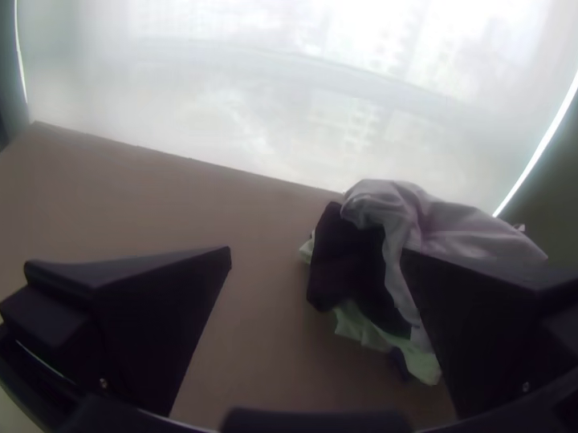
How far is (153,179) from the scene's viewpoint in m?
0.509

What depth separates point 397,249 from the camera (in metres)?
0.297

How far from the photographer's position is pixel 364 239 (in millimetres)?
334

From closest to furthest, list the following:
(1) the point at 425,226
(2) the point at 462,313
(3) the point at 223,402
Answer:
(2) the point at 462,313 < (3) the point at 223,402 < (1) the point at 425,226

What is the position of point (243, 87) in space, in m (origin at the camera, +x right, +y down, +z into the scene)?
(-0.115, -0.305, 0.607)

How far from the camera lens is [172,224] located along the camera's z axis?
0.447 metres

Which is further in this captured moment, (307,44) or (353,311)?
(307,44)

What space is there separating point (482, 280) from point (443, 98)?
1.963 ft

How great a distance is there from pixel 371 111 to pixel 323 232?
35.4 cm

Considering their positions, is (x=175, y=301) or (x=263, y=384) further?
(x=263, y=384)

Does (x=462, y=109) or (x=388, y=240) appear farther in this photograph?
(x=462, y=109)

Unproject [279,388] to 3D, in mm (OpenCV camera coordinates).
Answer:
(-17, 221, 303)

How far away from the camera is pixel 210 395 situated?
0.926ft

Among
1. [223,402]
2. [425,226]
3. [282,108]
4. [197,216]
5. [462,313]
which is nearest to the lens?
[462,313]

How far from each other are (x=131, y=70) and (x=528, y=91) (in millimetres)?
1050

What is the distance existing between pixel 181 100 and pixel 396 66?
55.3cm

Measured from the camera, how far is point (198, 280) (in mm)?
85

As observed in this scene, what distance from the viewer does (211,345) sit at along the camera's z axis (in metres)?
0.328

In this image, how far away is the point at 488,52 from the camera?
1.270ft

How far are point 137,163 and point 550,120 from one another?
1.005 m

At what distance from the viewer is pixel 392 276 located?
0.964 ft

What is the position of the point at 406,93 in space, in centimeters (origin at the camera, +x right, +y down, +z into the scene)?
(25.4, -26.6, 51.8)

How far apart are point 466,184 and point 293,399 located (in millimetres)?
668
